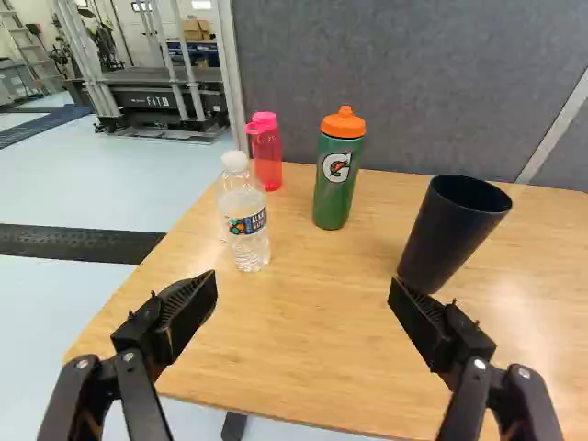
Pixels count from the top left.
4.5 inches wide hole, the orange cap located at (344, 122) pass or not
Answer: yes
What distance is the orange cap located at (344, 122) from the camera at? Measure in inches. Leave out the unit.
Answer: 12.7
